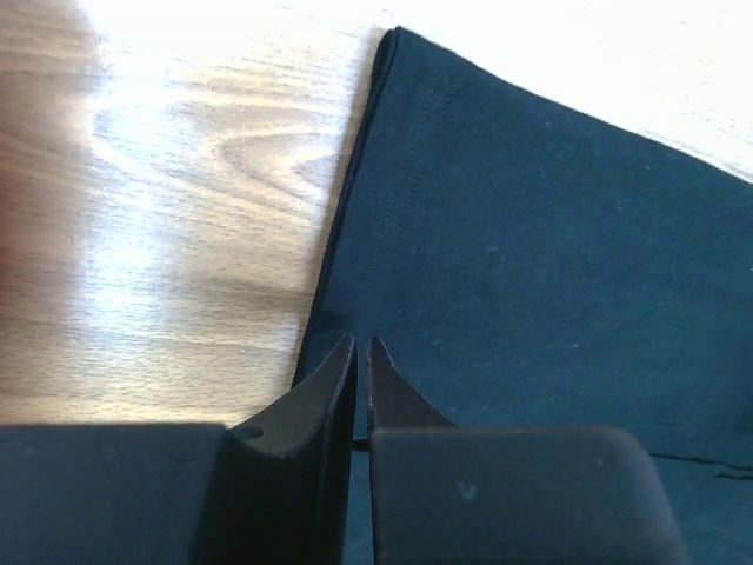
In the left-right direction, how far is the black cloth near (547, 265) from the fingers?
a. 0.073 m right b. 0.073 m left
a
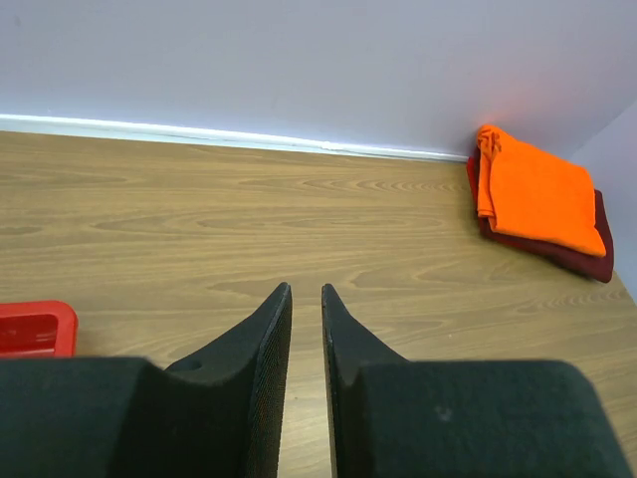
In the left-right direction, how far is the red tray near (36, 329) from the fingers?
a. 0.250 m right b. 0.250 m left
b
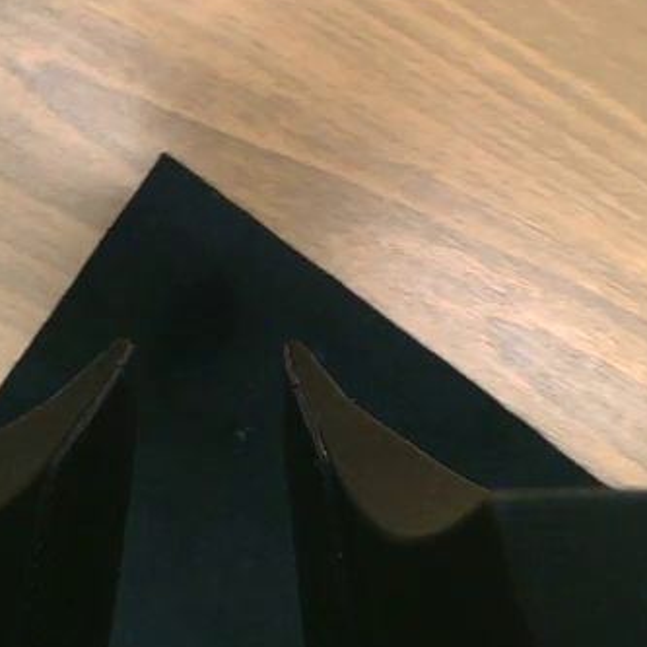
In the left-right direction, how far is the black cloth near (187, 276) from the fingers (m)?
0.005 m left
